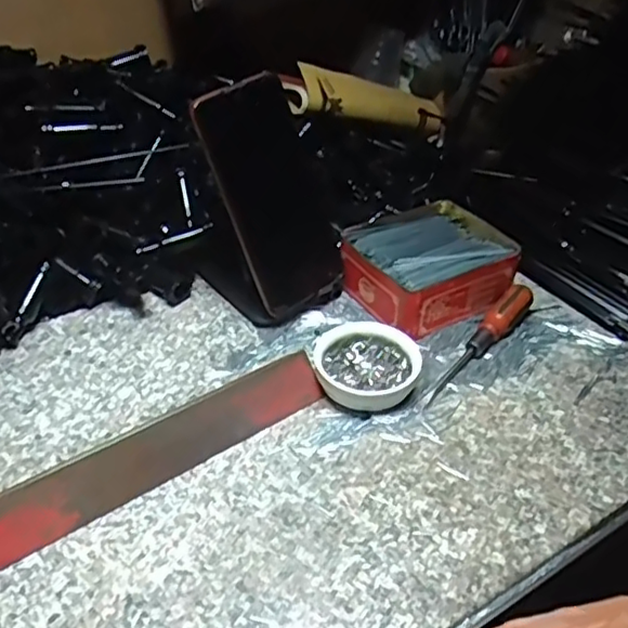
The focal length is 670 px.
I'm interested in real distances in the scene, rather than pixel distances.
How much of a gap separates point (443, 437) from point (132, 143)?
36.1 centimetres

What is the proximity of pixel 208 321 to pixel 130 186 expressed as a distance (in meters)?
0.133

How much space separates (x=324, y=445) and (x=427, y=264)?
7.24 inches

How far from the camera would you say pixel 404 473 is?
42.0 centimetres

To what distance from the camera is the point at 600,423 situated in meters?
0.460

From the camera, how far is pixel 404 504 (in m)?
0.401

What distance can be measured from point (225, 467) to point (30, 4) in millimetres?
482

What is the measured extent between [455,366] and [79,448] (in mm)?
267

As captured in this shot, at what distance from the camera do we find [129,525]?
0.383m

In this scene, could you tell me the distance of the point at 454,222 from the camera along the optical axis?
1.976 ft

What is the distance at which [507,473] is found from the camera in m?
0.421

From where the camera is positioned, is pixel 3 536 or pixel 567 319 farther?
pixel 567 319

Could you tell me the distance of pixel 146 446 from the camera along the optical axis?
40.8 cm

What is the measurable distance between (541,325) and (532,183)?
6.89 inches

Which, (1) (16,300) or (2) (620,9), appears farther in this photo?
(2) (620,9)

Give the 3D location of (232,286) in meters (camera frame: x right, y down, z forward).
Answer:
(-0.069, -0.023, 0.564)

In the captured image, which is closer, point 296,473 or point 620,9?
point 296,473

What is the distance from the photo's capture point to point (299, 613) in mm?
345

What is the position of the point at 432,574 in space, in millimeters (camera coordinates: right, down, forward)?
(64, 141, 364)

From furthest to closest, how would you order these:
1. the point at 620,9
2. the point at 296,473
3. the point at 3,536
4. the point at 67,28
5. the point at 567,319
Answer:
the point at 620,9 > the point at 67,28 > the point at 567,319 > the point at 296,473 > the point at 3,536

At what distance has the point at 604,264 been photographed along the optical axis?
56.3 centimetres

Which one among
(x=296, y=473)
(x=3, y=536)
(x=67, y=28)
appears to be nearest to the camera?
(x=3, y=536)

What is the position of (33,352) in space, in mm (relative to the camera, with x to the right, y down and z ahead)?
(-209, 29, 500)
